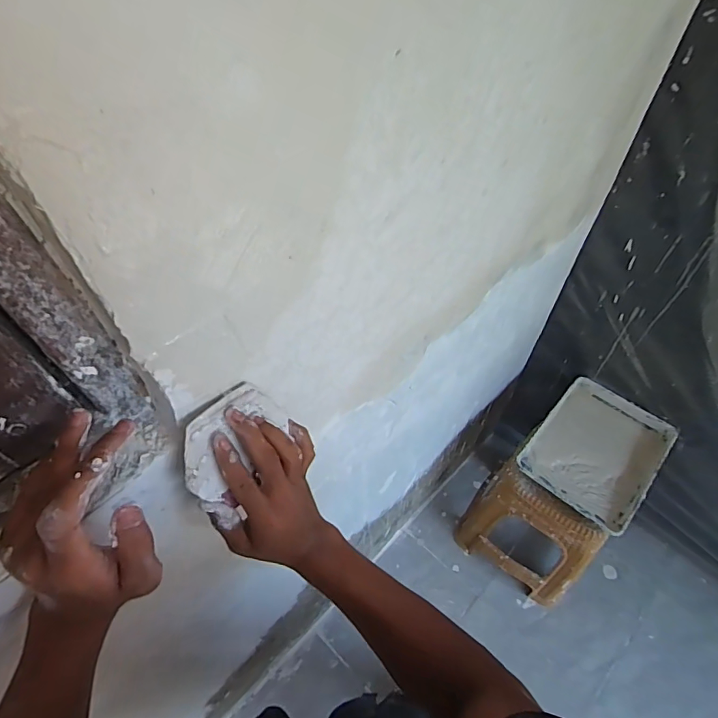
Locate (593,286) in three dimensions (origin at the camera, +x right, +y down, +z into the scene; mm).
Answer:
(532, -162, 1018)

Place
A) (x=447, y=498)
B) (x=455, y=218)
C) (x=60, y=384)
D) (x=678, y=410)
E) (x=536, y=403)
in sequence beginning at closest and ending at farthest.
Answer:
(x=60, y=384), (x=455, y=218), (x=678, y=410), (x=536, y=403), (x=447, y=498)

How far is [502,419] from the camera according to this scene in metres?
1.571

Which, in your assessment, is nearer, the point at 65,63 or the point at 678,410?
the point at 65,63

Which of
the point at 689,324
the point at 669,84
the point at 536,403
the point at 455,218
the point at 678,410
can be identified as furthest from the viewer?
the point at 536,403

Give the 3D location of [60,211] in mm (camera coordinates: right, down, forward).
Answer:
(-138, -67, 229)

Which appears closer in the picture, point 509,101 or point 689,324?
point 509,101

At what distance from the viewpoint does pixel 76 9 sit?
194 millimetres

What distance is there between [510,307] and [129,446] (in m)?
0.676

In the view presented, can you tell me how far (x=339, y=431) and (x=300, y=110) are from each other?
0.410 meters

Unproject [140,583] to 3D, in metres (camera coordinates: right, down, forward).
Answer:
(-0.145, 0.151, 0.309)

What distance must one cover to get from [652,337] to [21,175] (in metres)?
1.171

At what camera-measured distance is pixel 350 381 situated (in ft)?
1.800

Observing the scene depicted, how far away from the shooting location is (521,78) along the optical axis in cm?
44.8

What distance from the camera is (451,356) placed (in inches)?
30.44

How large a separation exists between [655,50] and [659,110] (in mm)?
138

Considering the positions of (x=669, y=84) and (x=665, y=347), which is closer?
(x=669, y=84)

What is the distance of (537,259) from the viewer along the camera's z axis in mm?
804

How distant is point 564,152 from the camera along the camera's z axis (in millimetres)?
615

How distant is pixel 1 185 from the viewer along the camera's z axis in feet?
0.774

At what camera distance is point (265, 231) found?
1.065ft

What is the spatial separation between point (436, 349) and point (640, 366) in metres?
0.634

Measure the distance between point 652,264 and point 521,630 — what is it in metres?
1.013
